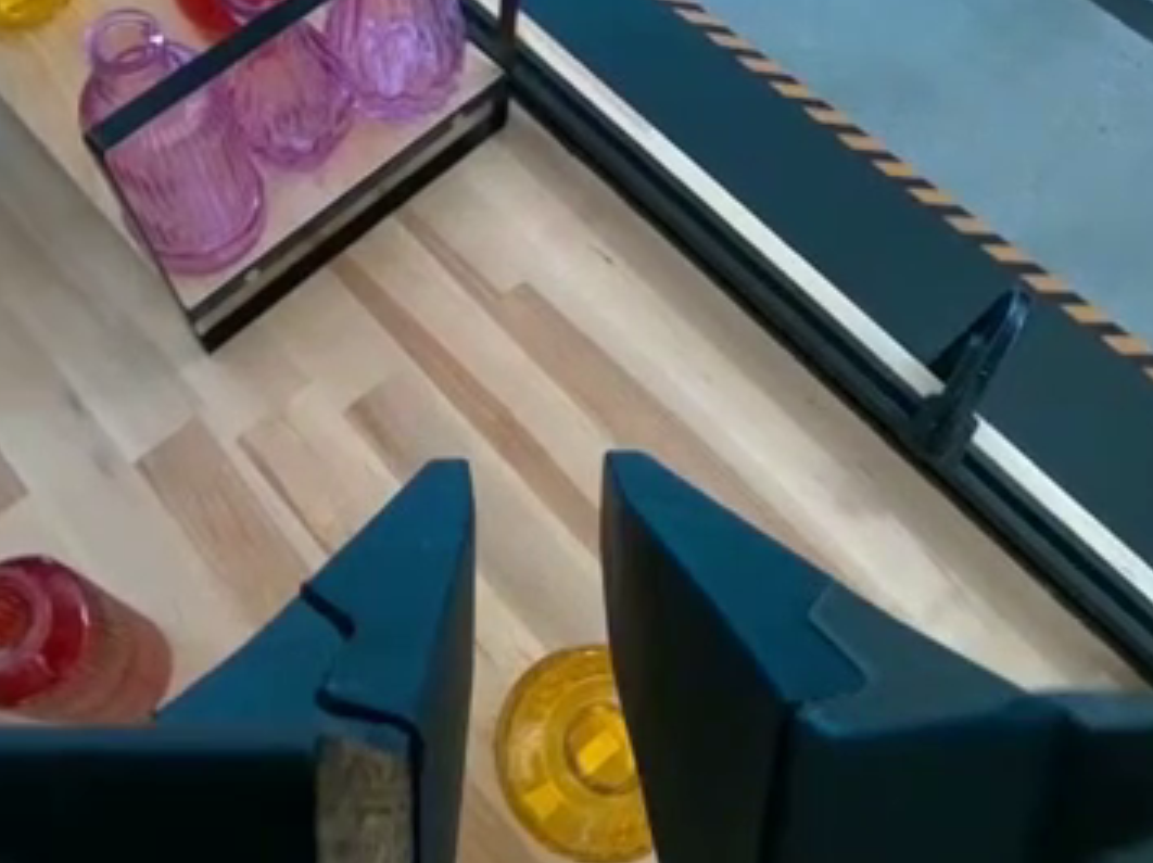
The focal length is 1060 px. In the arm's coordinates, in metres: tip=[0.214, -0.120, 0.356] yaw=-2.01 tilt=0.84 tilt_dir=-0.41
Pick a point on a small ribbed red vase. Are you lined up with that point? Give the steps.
Small ribbed red vase: pixel (60, 656)
Where the gripper would land if lowered straight down: (503, 758)
Error right in the image ~ -0.146 m
Error up in the image ~ 0.028 m
Image right, in the arm's axes = (cos(yaw), sin(yaw)) = (cos(-2.01), sin(-2.01)) = (-0.425, -0.905)
Image up, in the arm's axes = (-sin(yaw), cos(yaw)) = (0.905, -0.425)
Move = error right * image right + error up * image up = -0.146 * (-0.425, -0.905) + 0.028 * (0.905, -0.425) = (0.087, 0.120) m
New position = tip + move = (0.214, -0.120) + (0.087, 0.120) = (0.301, 0.000) m
Length of the move = sqrt(0.087**2 + 0.120**2) = 0.148 m
Lined up (within 0.02 m)? 0.148 >= 0.02, so no
